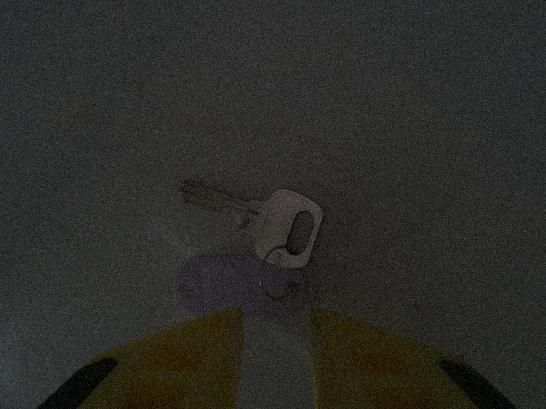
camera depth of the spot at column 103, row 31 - 5.1 in.
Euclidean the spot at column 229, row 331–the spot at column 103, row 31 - 4.8 in.
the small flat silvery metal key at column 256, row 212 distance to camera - 4.6 in.
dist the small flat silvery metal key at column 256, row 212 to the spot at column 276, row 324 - 1.6 in.
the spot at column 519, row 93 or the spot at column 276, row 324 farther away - The spot at column 276, row 324.
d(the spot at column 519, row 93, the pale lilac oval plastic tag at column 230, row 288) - 4.2 in.
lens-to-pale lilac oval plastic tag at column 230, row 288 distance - 4.8 in.
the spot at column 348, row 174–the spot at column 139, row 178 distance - 3.1 in.
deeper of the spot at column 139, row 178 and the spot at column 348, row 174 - The spot at column 139, row 178.
